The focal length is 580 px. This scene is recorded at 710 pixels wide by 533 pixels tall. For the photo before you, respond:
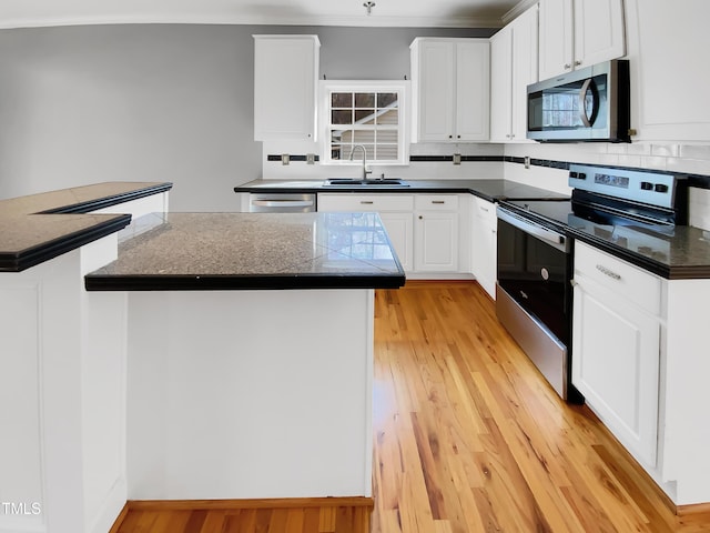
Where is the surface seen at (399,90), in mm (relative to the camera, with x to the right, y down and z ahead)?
(427, -1671, 5531)

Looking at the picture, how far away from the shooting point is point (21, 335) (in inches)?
60.9

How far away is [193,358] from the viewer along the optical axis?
1.84 m

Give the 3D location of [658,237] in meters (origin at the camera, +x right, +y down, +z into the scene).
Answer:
(1.20, -0.12, 2.30)

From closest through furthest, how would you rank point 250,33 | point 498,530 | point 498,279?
point 498,530 < point 498,279 < point 250,33

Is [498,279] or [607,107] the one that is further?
[498,279]

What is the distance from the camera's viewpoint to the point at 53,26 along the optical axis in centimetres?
551

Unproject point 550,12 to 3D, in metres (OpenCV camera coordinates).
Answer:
(1.19, -1.54, 3.54)

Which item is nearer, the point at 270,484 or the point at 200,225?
the point at 270,484

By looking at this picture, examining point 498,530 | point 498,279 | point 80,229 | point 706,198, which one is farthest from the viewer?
point 498,279

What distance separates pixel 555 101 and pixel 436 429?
208 centimetres

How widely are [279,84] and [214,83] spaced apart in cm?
81

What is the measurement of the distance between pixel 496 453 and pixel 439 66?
379cm

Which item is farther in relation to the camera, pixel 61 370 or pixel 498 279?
pixel 498 279

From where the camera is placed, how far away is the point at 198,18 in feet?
17.5

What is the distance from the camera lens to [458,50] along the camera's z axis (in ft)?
16.7

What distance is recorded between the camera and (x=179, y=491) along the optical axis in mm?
1905

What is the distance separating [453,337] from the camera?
3775mm

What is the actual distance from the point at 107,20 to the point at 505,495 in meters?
5.39

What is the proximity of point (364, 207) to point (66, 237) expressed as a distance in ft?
12.0

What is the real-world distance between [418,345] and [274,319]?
189 centimetres

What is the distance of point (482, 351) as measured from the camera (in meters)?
3.48

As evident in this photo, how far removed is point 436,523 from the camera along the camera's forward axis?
1.84 metres
